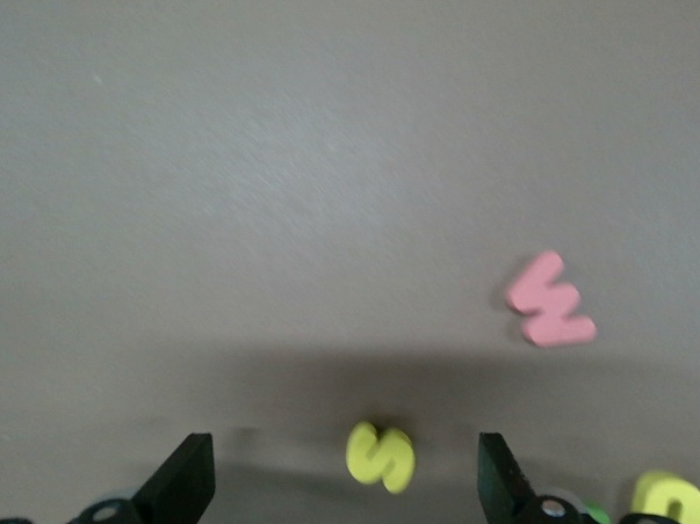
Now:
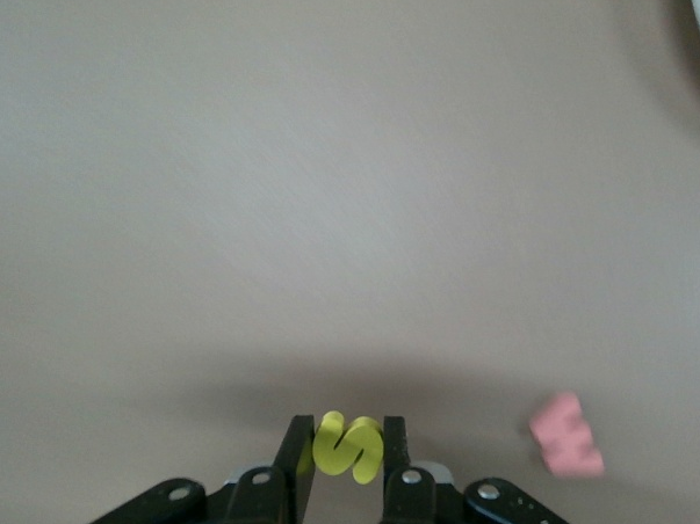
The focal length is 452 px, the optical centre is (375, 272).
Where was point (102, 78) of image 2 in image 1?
out of view
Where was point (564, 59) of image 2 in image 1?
out of view
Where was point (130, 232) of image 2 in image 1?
out of view
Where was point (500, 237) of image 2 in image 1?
[452, 74]
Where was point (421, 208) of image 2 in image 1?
[355, 47]
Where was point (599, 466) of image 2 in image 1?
[590, 328]
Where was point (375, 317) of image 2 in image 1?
[310, 180]
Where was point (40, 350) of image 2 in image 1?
out of view
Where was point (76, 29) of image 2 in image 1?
out of view
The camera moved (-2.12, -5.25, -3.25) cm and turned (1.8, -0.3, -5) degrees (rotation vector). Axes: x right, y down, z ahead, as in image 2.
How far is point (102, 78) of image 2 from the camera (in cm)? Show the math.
Same point in image 1: out of view, so can't triangulate
Depth by eye: about 20.6 cm
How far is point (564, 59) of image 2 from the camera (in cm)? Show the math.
Same point in image 1: out of view, so can't triangulate
Depth by eye: about 21.2 cm
